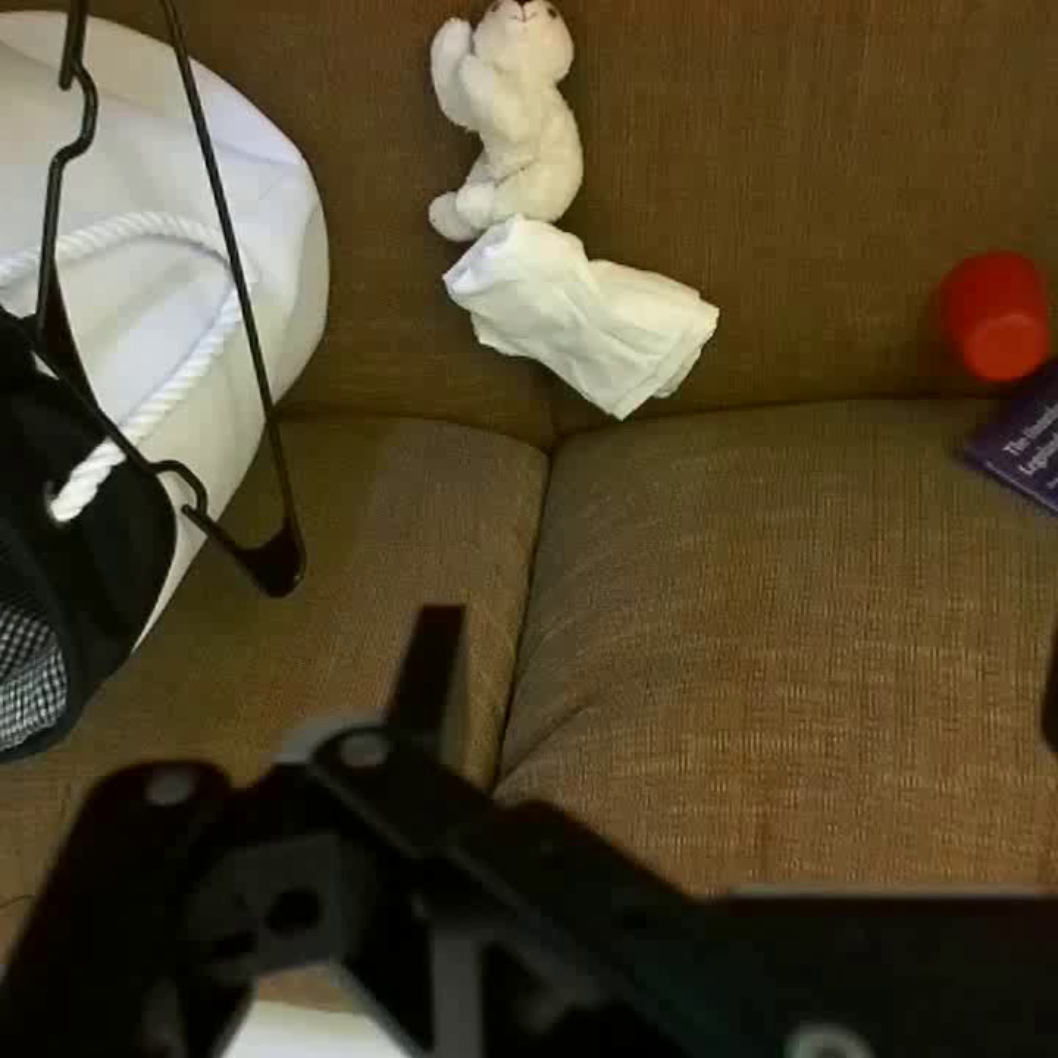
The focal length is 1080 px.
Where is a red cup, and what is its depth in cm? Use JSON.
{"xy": [995, 313], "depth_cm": 75.8}
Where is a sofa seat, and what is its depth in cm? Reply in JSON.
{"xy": [797, 569], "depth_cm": 77.6}
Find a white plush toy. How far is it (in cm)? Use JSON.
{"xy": [525, 119], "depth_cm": 77.9}
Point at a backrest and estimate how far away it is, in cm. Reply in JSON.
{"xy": [820, 235], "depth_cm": 82.8}
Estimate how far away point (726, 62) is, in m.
0.770
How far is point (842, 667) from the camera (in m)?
0.726
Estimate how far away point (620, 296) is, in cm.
84.6
